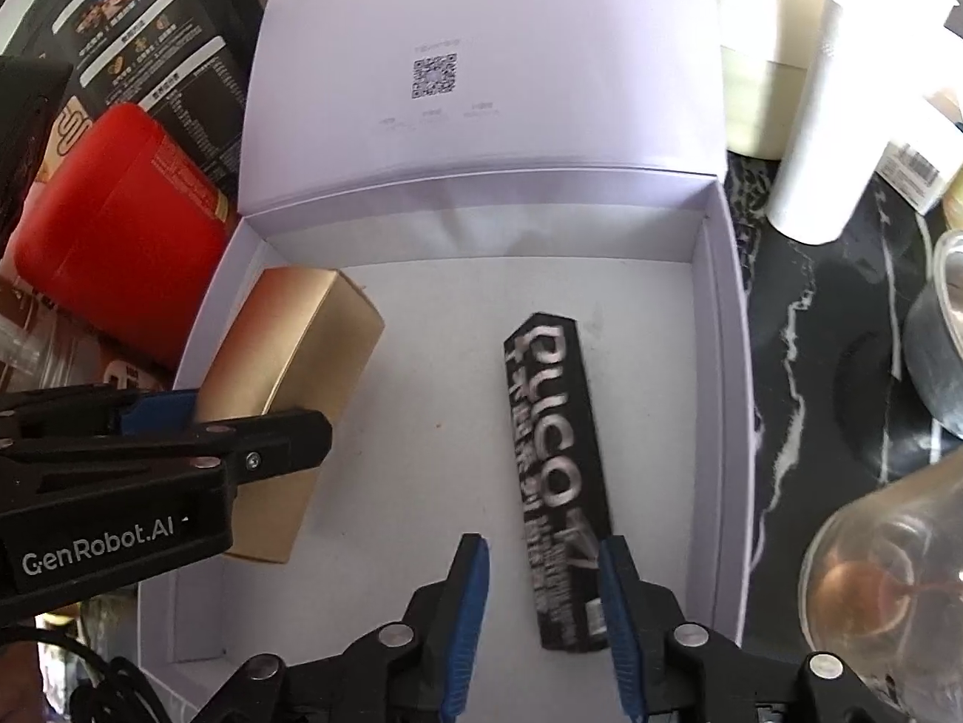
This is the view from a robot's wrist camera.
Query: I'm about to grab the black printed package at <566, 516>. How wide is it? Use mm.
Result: 30
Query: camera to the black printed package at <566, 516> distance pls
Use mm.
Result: 150
